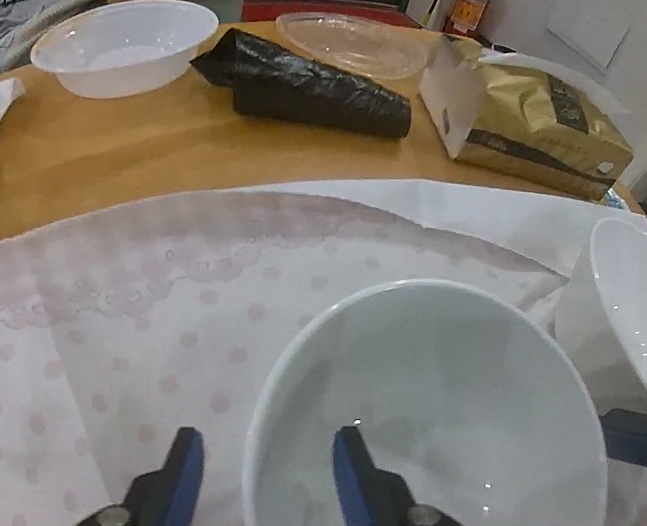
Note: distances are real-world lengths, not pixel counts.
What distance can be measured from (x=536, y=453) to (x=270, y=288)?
130 millimetres

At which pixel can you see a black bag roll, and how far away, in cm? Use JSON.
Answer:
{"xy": [304, 88], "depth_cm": 23.7}

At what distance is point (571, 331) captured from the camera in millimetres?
176

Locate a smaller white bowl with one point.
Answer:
(637,305)

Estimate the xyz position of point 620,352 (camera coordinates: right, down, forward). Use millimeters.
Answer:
(123, 30, 136)

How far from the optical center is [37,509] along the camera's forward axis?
104mm

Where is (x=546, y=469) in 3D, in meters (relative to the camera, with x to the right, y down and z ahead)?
(0.083, 0.069, 0.120)

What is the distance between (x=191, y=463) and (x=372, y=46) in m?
0.389

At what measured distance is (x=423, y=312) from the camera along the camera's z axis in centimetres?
13.1

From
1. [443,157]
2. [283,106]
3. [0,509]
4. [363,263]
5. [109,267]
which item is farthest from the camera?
[443,157]

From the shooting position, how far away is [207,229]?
19.3cm

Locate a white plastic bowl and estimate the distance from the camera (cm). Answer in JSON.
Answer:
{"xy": [125, 44], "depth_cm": 29.3}

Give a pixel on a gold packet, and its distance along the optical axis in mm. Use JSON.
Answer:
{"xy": [535, 129], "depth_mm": 244}

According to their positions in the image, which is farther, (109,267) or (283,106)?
(283,106)

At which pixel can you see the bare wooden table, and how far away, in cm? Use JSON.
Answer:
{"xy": [108, 149], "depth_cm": 22.0}

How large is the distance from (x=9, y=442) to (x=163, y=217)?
0.403ft

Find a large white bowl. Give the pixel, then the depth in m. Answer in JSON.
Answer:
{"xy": [433, 414], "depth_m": 0.148}

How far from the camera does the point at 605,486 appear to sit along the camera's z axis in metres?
0.098

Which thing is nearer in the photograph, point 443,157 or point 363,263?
point 363,263

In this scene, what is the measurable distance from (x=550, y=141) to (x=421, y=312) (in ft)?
0.672

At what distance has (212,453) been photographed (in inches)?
5.35

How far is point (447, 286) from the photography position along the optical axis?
12.8cm

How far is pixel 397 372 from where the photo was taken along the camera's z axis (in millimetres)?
138
